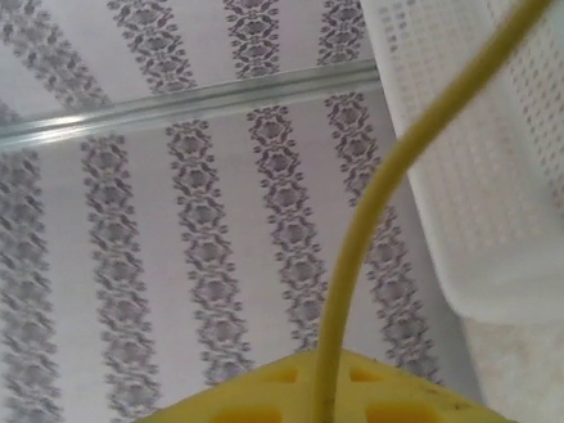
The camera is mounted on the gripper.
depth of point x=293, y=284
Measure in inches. 30.8 inches or so.
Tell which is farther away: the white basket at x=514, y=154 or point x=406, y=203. Farther: point x=406, y=203
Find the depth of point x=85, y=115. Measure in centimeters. 82.2 centimeters or so.
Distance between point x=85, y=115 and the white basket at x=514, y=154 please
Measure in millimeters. My estimate is 658 millimeters.
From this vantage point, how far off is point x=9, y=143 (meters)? 0.826 meters from the camera.
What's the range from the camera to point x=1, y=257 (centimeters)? I'd say 79.2 centimeters.
